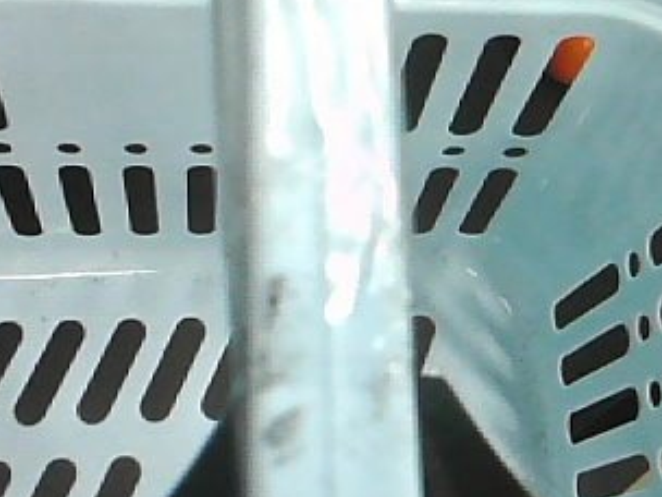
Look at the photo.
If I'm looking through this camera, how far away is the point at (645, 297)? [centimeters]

about 26.9 centimeters

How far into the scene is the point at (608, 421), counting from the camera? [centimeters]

about 31.1 centimeters

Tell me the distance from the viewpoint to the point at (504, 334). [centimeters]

about 33.2 centimeters

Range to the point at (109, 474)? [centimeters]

about 31.2 centimeters

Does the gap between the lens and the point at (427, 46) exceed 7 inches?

yes

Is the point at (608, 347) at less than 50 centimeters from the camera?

yes

